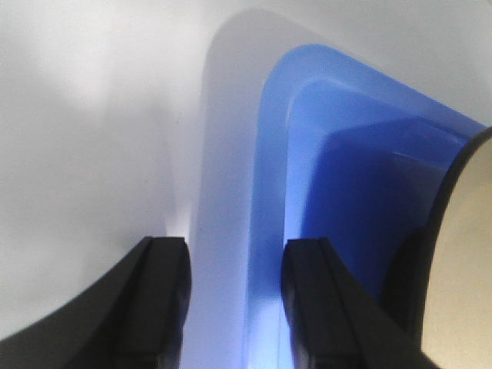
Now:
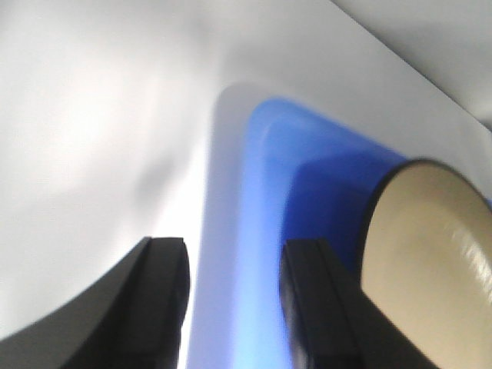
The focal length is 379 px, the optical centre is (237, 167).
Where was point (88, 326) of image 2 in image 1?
on the gripper
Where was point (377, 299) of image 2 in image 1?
hidden
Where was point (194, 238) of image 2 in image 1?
hidden
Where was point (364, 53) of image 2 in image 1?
out of view
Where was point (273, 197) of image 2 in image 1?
[293, 182]
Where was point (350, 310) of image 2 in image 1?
on the gripper
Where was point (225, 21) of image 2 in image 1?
out of view
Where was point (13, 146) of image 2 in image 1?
out of view
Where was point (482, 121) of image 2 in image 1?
out of view
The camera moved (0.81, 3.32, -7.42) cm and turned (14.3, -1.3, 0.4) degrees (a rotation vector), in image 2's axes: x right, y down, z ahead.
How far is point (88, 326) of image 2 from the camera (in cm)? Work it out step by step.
Same point in image 1: it moves with the camera, so can't triangulate
Depth ≈ 6.6 cm
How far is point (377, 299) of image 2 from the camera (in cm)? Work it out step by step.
Same point in image 1: hidden, so can't triangulate
Depth ≈ 24.3 cm
